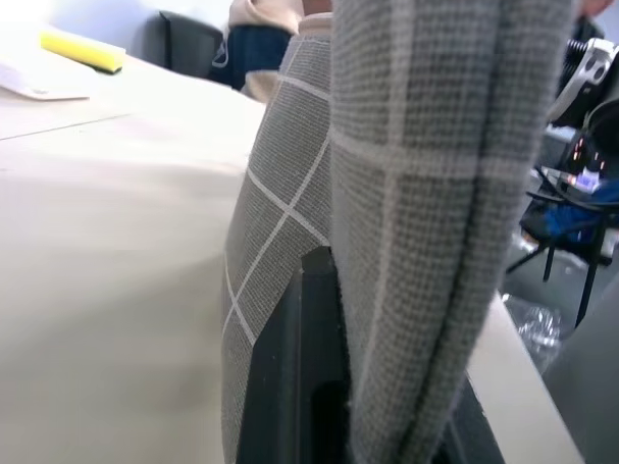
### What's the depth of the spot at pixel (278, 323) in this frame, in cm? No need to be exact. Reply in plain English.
The scene depth at the spot at pixel (278, 323) is 7 cm.

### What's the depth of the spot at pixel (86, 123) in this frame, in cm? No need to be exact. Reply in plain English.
The scene depth at the spot at pixel (86, 123) is 38 cm.

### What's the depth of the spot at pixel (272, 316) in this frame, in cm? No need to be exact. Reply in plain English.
The scene depth at the spot at pixel (272, 316) is 7 cm.

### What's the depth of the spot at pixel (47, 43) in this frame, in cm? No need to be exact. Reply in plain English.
The scene depth at the spot at pixel (47, 43) is 58 cm.

